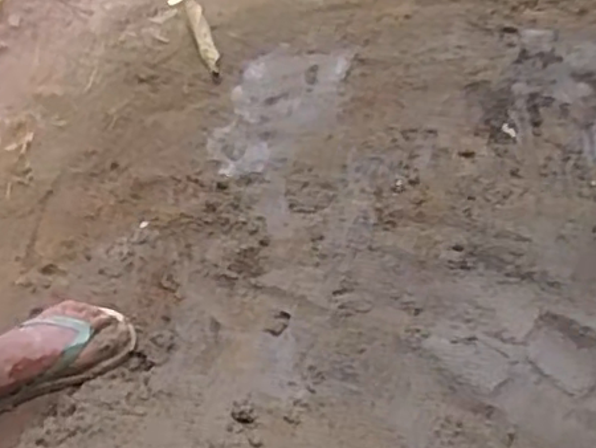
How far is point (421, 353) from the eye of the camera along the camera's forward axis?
1.010m

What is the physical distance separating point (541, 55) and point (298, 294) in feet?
2.096

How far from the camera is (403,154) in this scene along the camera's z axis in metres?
1.219

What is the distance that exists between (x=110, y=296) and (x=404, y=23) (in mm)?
737

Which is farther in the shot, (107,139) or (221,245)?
(107,139)

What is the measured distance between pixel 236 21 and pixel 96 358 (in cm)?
70.4

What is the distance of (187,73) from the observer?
1.319m

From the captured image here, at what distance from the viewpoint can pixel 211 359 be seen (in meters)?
1.009

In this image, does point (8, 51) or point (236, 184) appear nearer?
point (236, 184)

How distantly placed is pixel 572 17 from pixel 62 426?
112.5 centimetres

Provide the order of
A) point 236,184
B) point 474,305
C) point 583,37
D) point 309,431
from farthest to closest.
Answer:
point 583,37 > point 236,184 > point 474,305 > point 309,431

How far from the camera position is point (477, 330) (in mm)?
1021

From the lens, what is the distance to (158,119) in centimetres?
126.5

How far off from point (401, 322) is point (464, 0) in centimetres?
70.4

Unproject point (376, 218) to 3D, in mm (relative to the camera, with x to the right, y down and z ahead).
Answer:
(120, -9, 1136)

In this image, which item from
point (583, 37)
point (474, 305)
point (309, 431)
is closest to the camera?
point (309, 431)

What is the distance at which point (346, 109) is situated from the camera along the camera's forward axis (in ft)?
4.155

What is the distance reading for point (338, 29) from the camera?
138.2cm

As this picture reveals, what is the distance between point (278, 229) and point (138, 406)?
14.09 inches

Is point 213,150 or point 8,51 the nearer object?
point 213,150

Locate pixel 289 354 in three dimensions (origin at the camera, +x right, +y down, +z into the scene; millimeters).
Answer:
(-12, 178, 1015)

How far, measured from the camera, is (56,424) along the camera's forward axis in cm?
84.9

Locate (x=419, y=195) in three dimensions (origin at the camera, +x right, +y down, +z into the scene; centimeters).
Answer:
(18.7, -4.4, 115.5)
